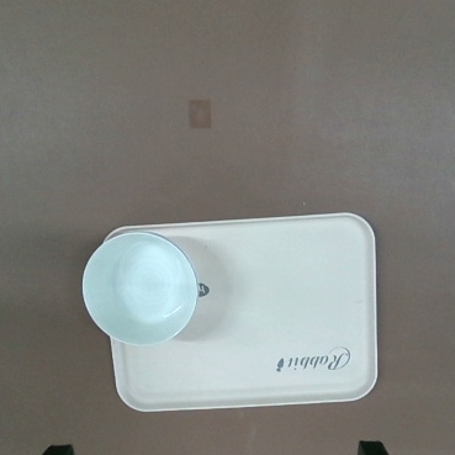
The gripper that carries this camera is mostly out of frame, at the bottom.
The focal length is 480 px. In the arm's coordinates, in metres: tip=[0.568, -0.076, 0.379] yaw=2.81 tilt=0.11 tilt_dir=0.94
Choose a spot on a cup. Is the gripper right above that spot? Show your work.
Cup: pixel (142, 287)
Spot straight below the gripper: (251, 261)
Error right in the image ≈ -0.123 m
Error up in the image ≈ -0.027 m
Image right, in the arm's axes = (cos(yaw), sin(yaw)) = (cos(2.81), sin(2.81)) = (-0.946, 0.326)
Image up, in the arm's axes = (-sin(yaw), cos(yaw)) = (-0.326, -0.946)
Move = error right * image right + error up * image up = -0.123 * (-0.946, 0.326) + (-0.027) * (-0.326, -0.946) = (0.125, -0.015) m
Target = tip + move = (0.568, -0.076) + (0.125, -0.015) = (0.693, -0.091) m
Distance to move = sqrt(0.125^2 + (-0.015)^2) = 0.126 m
Lined up (within 0.02 m)? 0.126 >= 0.02, so no
